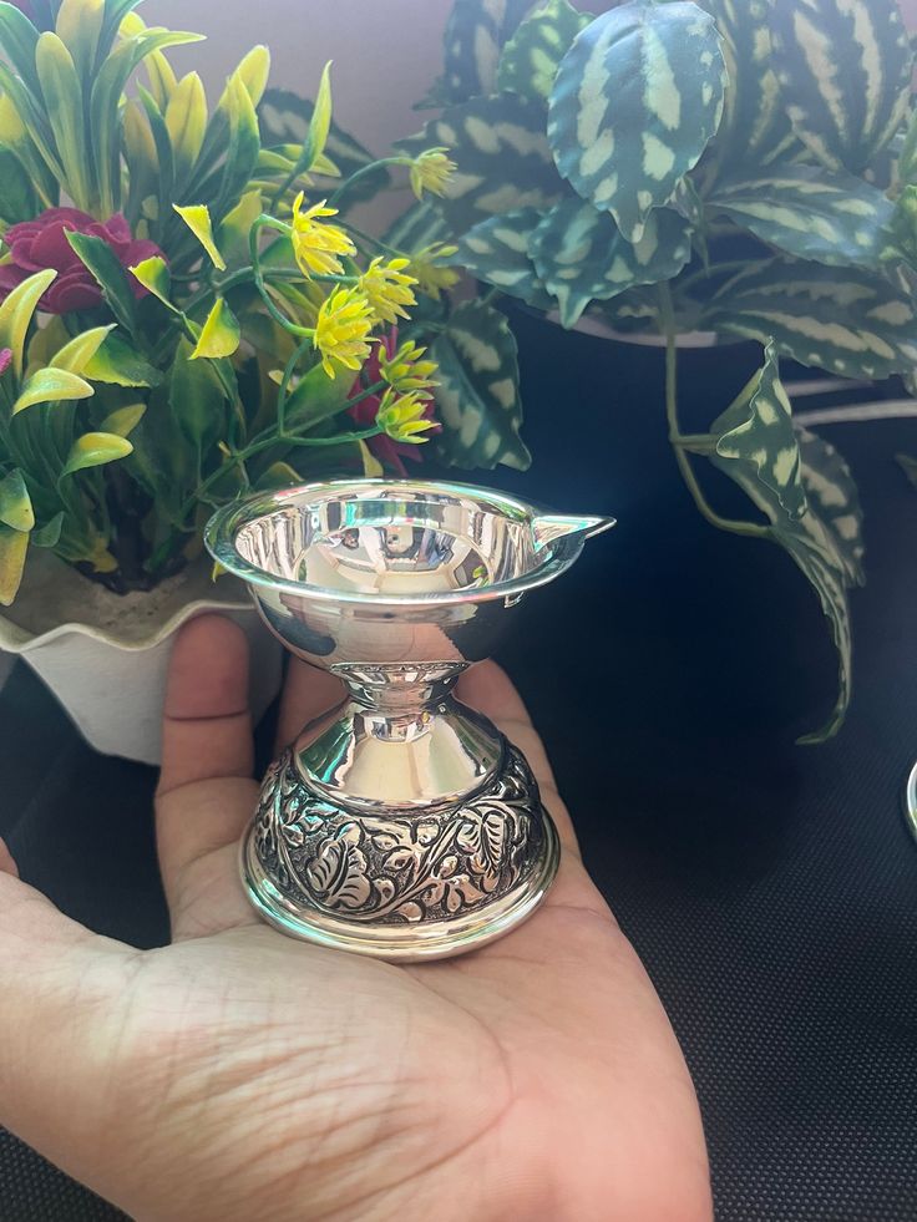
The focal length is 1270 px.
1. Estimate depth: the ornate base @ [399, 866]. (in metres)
0.233 metres
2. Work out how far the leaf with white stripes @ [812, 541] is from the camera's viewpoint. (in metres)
0.265 metres
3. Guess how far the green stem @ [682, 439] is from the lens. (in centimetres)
27.0 centimetres
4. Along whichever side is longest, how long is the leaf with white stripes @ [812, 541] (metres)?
0.081 metres
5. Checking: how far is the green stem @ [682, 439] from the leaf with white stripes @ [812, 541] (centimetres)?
3.5 centimetres
